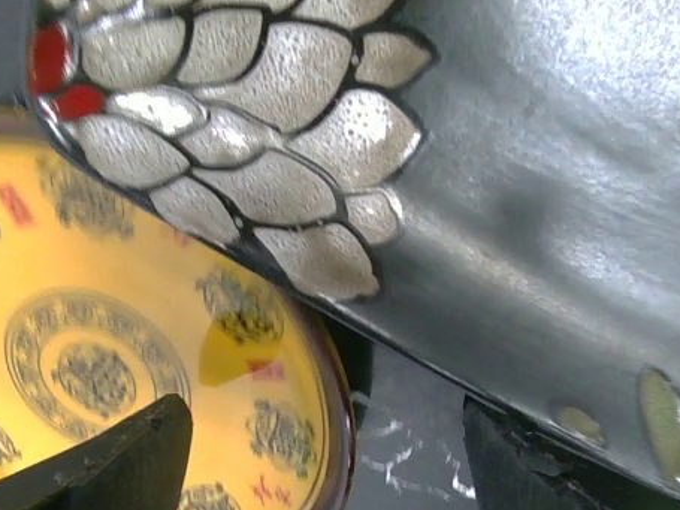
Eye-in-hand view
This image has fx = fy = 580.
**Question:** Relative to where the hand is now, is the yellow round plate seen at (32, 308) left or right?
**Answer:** left

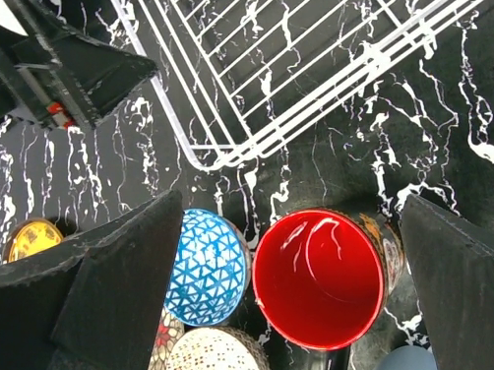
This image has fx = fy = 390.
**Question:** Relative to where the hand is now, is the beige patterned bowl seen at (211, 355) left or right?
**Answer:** left

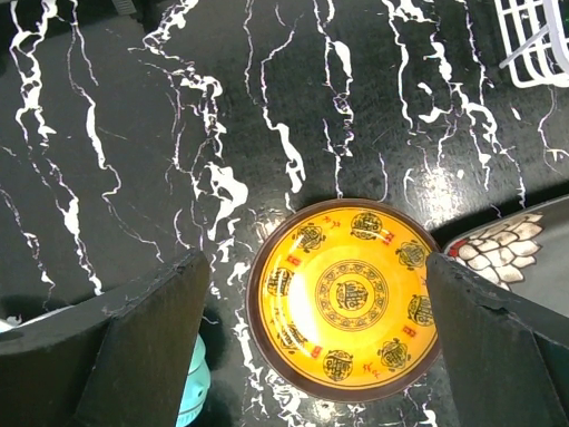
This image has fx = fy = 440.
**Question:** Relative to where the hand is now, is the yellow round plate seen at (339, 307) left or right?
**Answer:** right

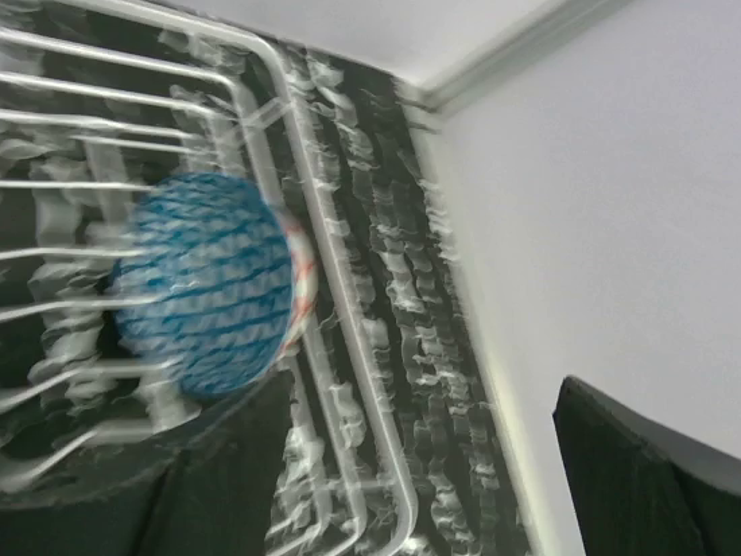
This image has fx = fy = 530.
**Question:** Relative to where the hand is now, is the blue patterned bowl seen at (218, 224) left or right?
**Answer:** left

